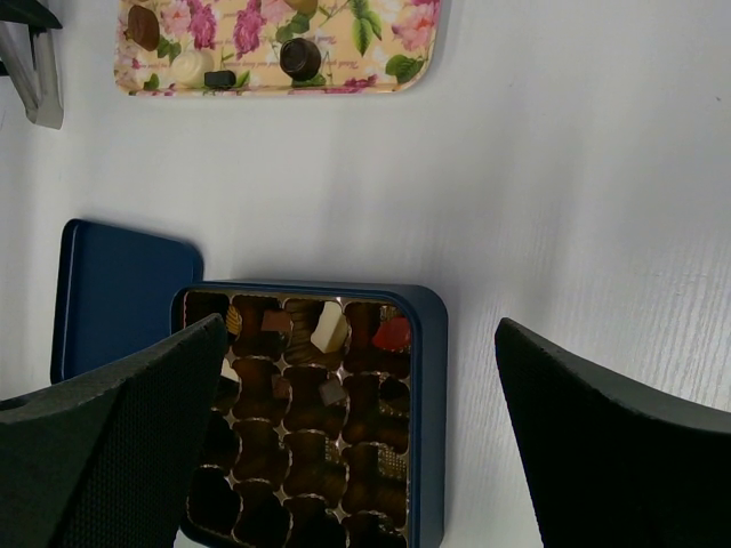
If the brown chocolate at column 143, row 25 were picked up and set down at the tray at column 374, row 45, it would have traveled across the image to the right.
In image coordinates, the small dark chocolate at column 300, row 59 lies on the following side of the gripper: left.
